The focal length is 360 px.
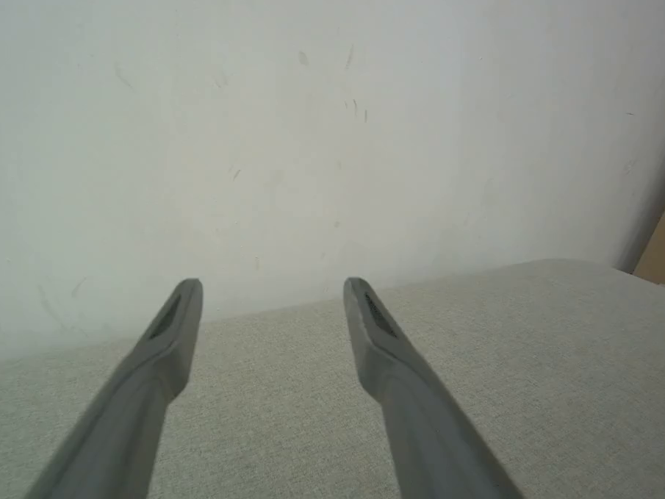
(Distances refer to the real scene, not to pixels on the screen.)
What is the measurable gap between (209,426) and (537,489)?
19.9 centimetres

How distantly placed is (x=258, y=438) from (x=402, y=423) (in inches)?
7.78

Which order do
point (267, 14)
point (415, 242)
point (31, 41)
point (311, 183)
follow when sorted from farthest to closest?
point (415, 242)
point (311, 183)
point (267, 14)
point (31, 41)

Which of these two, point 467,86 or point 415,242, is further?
point 415,242

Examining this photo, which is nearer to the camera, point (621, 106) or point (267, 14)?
point (267, 14)

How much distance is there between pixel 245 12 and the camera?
363 mm

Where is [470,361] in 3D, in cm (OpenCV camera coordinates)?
(11.3, 9.3, 31.6)

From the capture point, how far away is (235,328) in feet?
1.133

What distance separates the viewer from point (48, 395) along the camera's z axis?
0.814ft

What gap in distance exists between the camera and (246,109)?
16.29 inches

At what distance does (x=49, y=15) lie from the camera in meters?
0.285

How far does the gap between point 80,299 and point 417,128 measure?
1.698 feet

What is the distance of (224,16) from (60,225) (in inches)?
11.68

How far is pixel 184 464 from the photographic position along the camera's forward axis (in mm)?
208

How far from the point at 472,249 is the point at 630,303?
0.278 metres

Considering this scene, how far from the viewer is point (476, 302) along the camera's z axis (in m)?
0.414

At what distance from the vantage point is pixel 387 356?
0.245 feet

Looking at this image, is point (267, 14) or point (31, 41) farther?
point (267, 14)

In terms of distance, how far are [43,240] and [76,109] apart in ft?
0.519

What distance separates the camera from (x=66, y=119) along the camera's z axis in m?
0.329

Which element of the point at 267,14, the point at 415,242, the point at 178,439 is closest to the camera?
the point at 178,439

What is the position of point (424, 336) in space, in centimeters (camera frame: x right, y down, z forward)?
(8.3, 8.0, 34.7)

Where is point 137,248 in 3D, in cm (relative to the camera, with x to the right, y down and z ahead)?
(-24.7, -0.1, 42.8)
